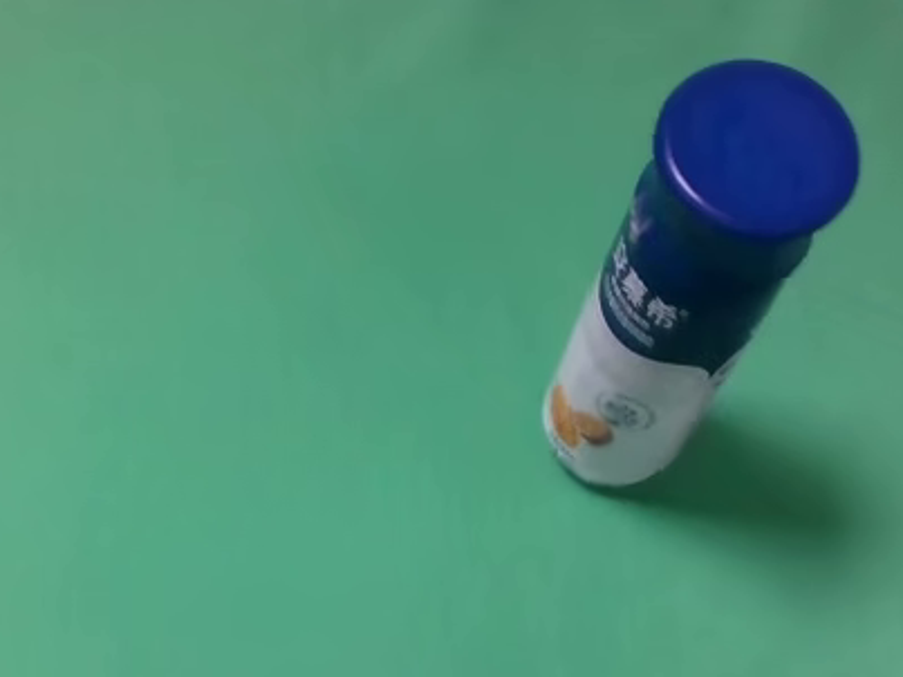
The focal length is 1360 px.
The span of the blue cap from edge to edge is 47mm.
